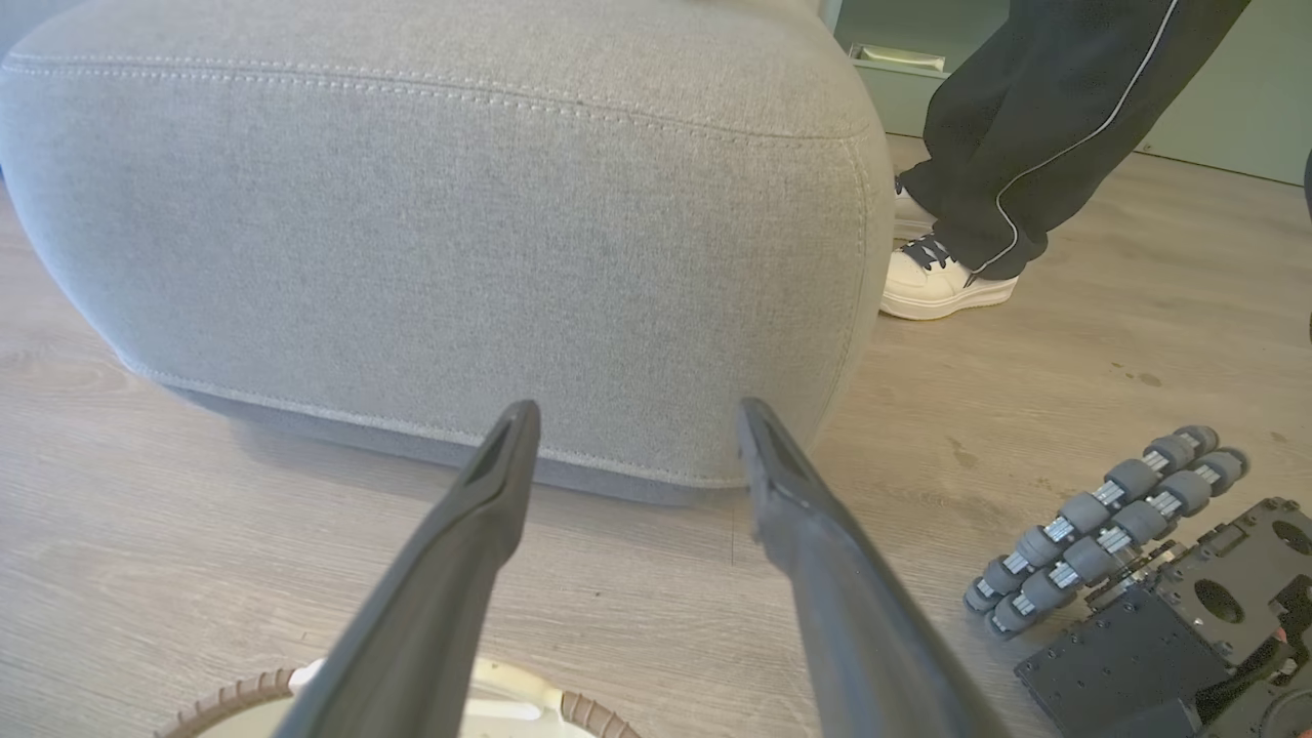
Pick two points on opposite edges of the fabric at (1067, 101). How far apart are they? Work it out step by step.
True size ~ 22.9 cm
Opposite edges: (991, 37), (1129, 153)
Size in pixels = sqrt((1129 - 991)**2 + (153 - 37)**2) = 180 px
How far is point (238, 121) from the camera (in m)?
0.240
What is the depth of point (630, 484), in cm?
36.6
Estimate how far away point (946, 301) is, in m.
0.733
